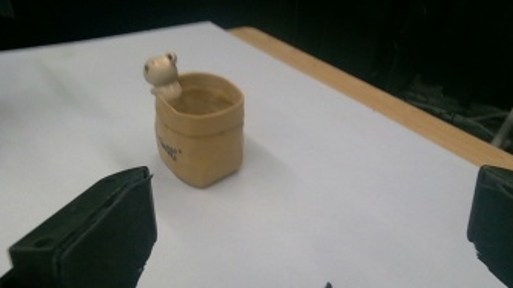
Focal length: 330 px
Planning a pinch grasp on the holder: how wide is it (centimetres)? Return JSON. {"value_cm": 7.8}
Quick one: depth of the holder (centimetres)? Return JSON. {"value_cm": 25.7}
